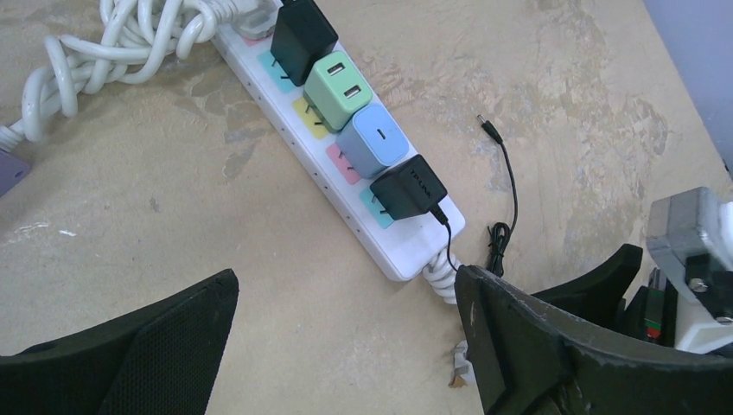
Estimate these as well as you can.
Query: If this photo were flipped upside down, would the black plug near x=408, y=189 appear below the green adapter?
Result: No
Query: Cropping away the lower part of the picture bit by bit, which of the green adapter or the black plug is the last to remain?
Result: The green adapter
